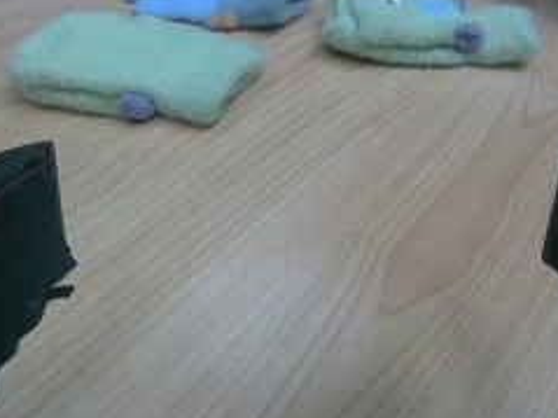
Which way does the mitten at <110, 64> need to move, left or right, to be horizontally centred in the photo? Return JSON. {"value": "right"}
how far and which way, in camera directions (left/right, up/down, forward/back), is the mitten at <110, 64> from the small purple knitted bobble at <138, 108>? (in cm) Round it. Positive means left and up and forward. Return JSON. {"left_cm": 2, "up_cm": 2, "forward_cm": 1}
